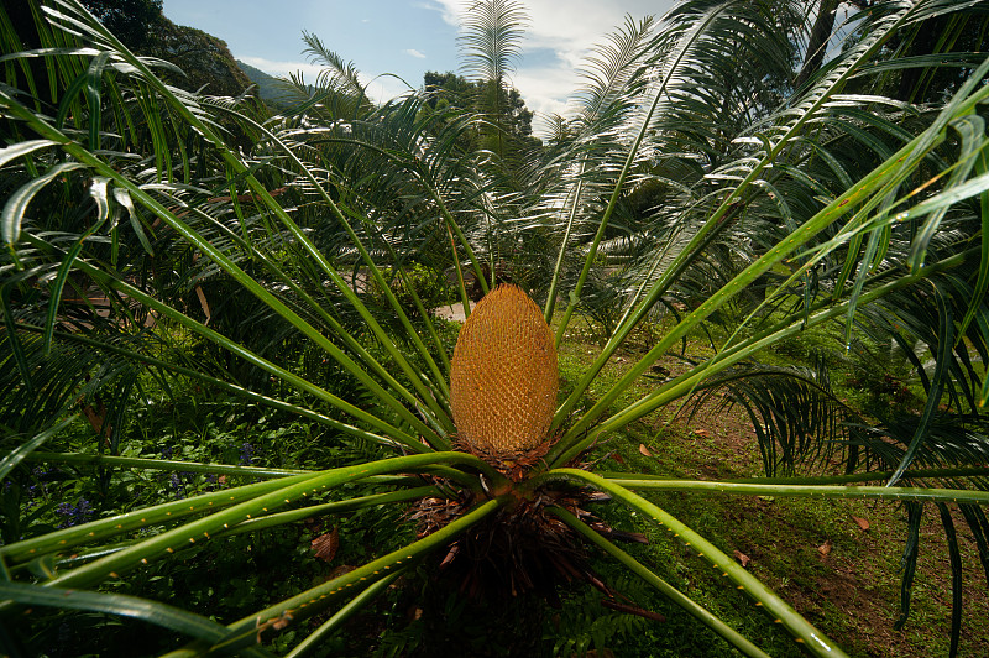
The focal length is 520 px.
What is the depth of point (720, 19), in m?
1.517
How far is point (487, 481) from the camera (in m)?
1.252
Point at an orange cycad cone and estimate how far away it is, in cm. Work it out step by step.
Location: (503, 375)
Edge pixels: (500, 454), (508, 285)
Apparent span = sqrt((508 - 500)^2 + (454 - 285)^2) = 169 px
True span: about 40.0 cm
Depth = focal length * true span / apparent span = 520 * 40.0 / 169 = 123.1 cm
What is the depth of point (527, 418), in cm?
123.9
